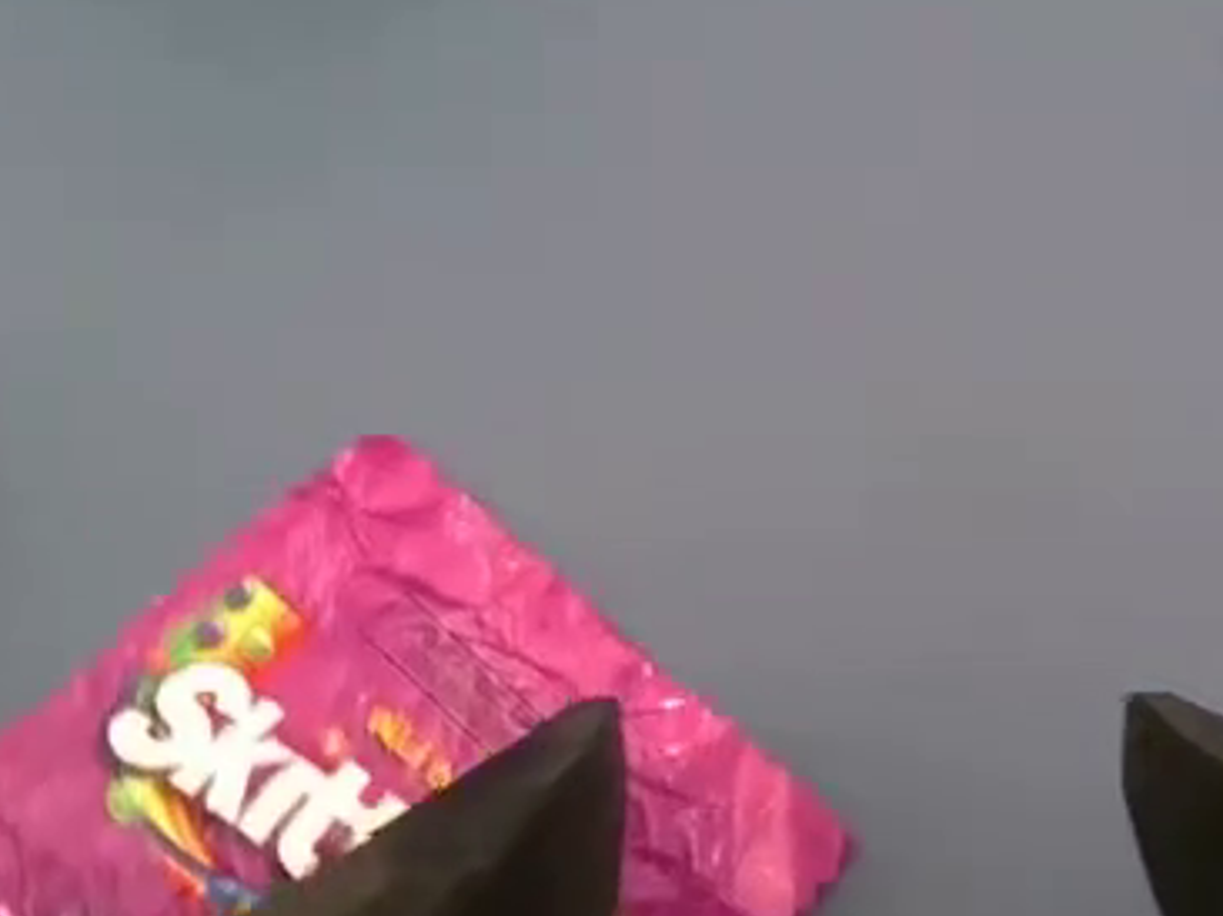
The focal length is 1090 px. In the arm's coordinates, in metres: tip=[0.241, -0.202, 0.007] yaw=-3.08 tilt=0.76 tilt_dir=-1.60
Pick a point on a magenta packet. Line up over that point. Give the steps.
Magenta packet: pixel (355, 773)
Spot straight below the gripper: (832, 804)
Offset right in the image ≈ -0.058 m
Offset up in the image ≈ 0.003 m
Image right, in the arm's axes = (cos(yaw), sin(yaw)) = (cos(-3.08), sin(-3.08)) = (-0.998, -0.062)
Image up, in the arm's axes = (-sin(yaw), cos(yaw)) = (0.062, -0.998)
Move = offset right * image right + offset up * image up = -0.058 * (-0.998, -0.062) + 0.003 * (0.062, -0.998) = (0.058, 0.001) m
New position = tip + move = (0.241, -0.202) + (0.058, 0.001) = (0.299, -0.201) m
Distance to move = sqrt(0.058^2 + 0.001^2) = 0.058 m
Lined up before the move (within 0.02 m)? 0.058 >= 0.02, so no
